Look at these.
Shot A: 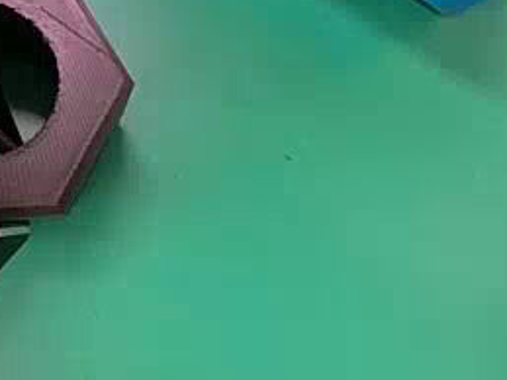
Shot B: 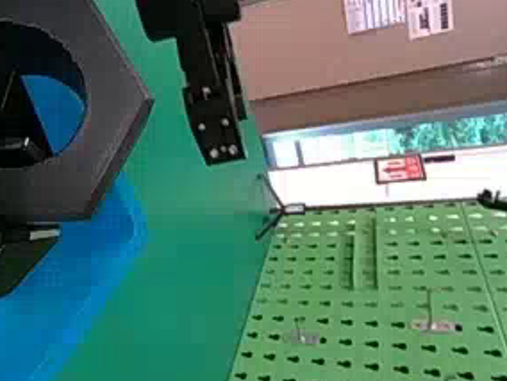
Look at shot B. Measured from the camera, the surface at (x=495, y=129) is 335.1 cm away.
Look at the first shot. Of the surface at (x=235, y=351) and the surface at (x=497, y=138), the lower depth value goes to the surface at (x=235, y=351).
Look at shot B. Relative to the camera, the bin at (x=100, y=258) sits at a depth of 34.4 cm.
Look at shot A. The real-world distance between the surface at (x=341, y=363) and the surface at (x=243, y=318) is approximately 6.3 cm.
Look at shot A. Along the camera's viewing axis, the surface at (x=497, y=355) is 28.5 cm out.
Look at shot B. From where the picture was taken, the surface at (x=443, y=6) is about 220.1 cm away.
